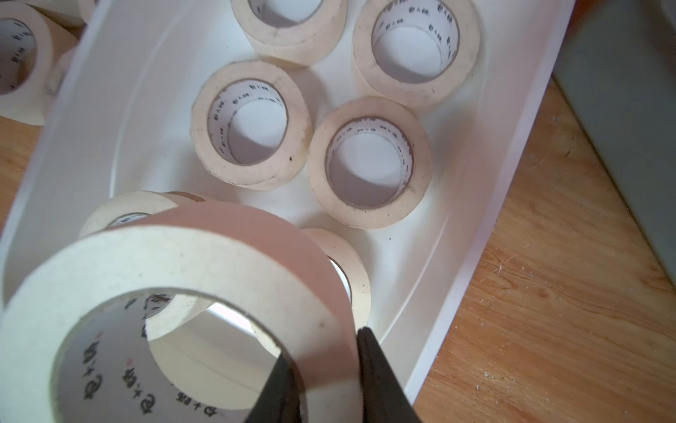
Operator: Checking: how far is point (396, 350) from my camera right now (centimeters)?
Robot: about 19.0cm
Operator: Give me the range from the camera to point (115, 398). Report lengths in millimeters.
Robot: about 89mm
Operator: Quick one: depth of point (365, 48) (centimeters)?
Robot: about 22.6cm
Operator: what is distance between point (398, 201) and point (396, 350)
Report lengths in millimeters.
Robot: about 116mm
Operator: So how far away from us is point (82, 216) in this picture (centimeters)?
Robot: about 22.7cm
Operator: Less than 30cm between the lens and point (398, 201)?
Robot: yes
